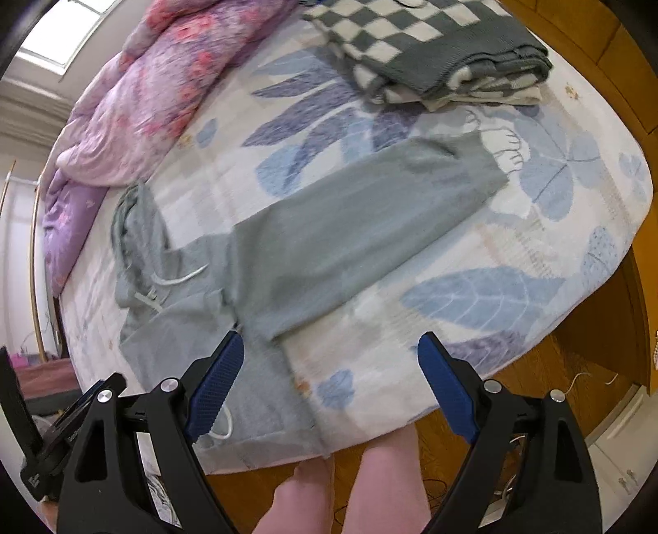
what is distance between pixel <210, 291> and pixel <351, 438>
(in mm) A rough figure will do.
Roughly 323mm.
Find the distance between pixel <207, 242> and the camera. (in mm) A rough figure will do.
Somewhere near 390mm.
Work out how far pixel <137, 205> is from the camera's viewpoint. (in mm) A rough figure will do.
Estimated at 457mm.
